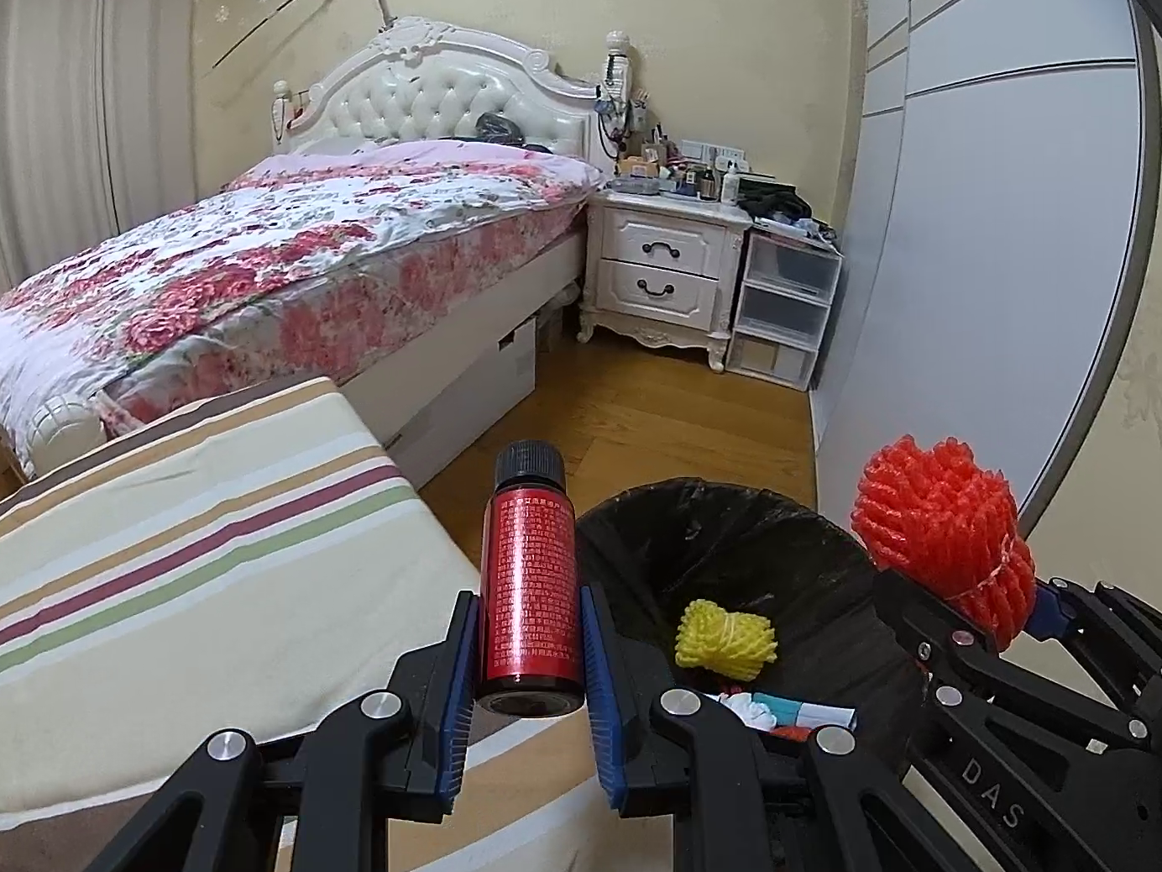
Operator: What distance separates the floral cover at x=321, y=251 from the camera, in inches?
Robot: The floral cover at x=321, y=251 sits about 27.9 in away.
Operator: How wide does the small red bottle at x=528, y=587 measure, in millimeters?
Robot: It's about 22 mm across.
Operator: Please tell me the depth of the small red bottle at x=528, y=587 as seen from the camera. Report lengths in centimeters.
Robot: Around 11.0 cm.
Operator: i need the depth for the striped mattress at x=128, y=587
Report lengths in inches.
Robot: 7.9 in or so.
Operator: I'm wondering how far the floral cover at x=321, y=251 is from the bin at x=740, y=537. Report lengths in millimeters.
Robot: I get 717 mm.
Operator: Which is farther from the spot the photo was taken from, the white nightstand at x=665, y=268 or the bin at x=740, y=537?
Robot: The white nightstand sits farther back.
